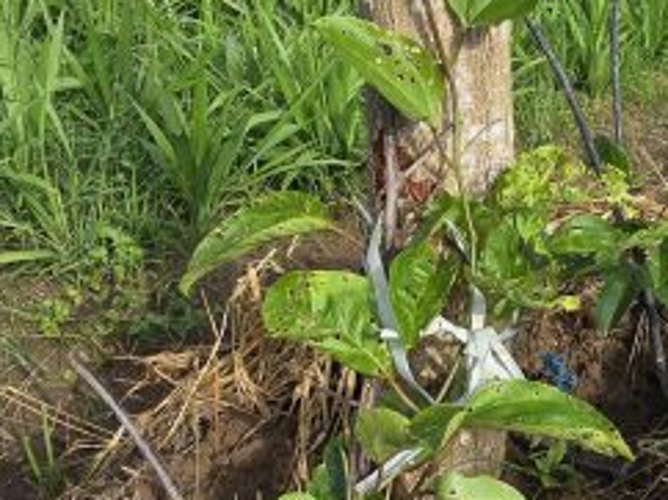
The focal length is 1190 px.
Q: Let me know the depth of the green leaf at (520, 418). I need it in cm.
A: 84.6 cm
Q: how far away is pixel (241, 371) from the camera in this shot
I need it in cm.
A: 112.4 cm
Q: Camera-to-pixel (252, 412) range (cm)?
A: 111.2 cm
